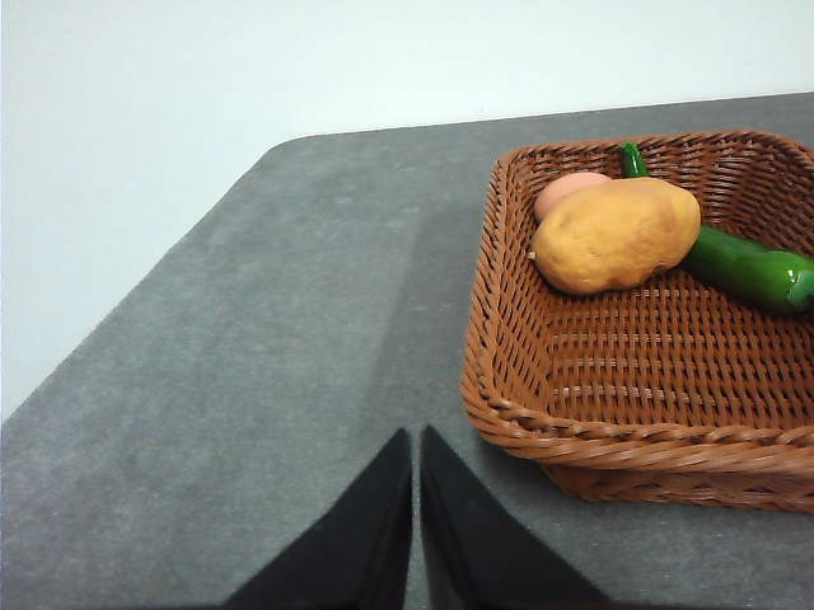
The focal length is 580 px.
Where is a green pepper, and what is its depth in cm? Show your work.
Location: (744, 264)
Endpoints: (743, 301), (760, 245)
Span in pixels = √((760 − 743)² + (301 − 245)²) = 59 px
True span ≈ 3.1 cm
Distance = focal length × true span / span in pixels = 580 × 3.1 / 59 = 30.5 cm
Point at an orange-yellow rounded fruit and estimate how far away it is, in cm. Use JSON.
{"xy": [616, 234], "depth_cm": 31.1}
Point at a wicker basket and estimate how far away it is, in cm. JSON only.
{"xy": [509, 420], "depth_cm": 20.2}
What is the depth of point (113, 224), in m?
0.818
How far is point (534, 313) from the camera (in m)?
0.310
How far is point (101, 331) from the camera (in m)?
0.398
